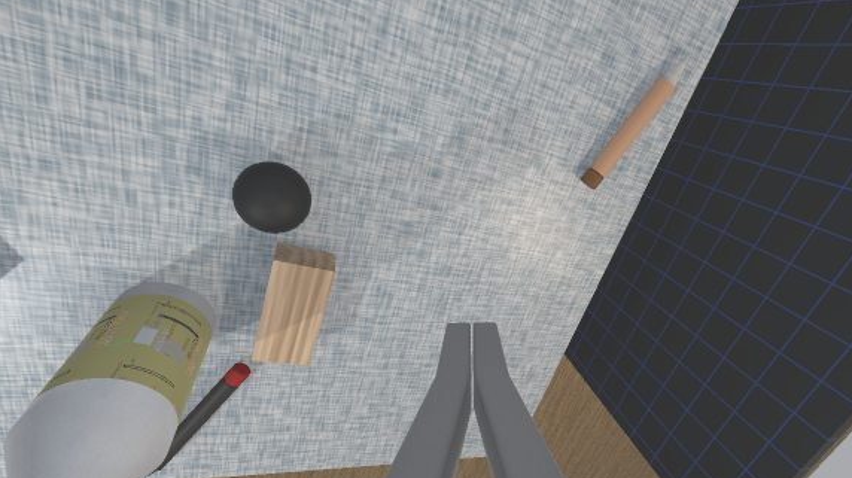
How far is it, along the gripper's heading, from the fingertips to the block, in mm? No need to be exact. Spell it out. one hundred twenty-five millimetres
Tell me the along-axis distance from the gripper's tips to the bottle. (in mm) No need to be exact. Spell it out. twenty-one millimetres
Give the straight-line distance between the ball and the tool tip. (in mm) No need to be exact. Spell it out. one hundred sixty-two millimetres
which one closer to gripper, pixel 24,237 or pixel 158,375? pixel 158,375
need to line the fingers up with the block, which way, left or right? left
